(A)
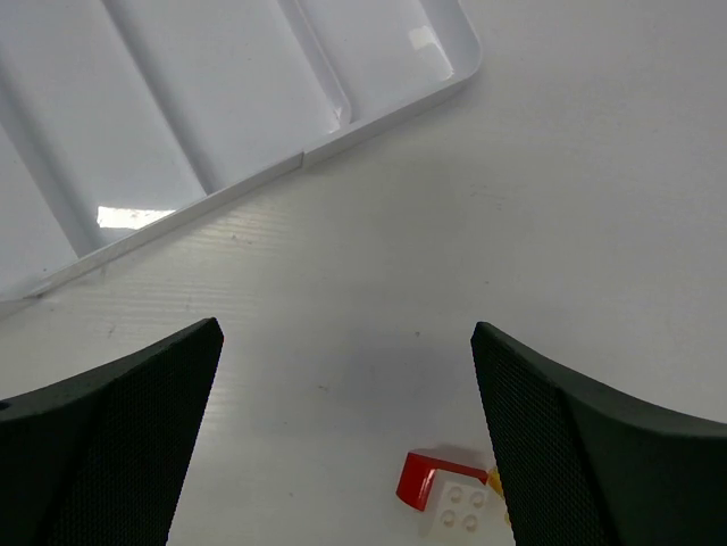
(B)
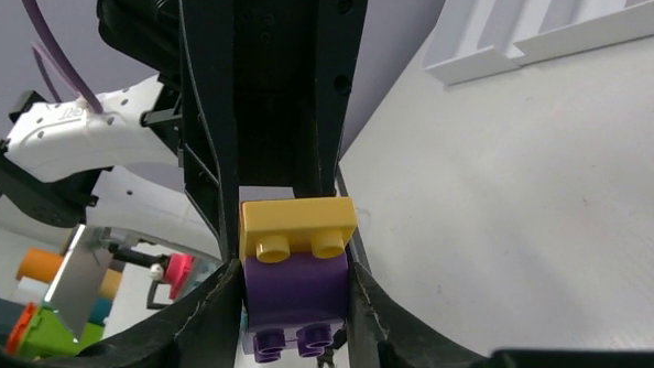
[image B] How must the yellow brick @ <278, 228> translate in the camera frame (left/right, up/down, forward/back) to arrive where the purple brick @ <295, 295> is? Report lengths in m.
Right 0.005 meters, down 0.020 meters and forward 0.008 meters.
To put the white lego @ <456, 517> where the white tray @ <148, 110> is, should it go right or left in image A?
Left.
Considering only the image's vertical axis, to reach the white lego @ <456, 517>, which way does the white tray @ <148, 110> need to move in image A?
Down.
